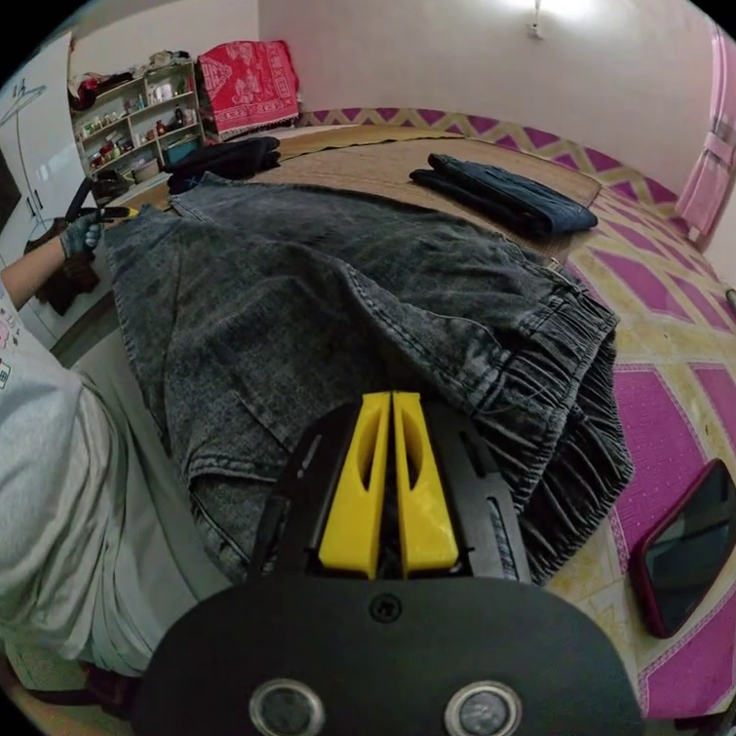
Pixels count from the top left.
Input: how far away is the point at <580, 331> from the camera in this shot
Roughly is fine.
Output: Roughly 0.21 m.
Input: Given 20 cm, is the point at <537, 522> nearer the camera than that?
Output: yes
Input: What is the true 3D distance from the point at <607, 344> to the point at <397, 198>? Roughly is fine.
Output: Best guess: 0.47 m.
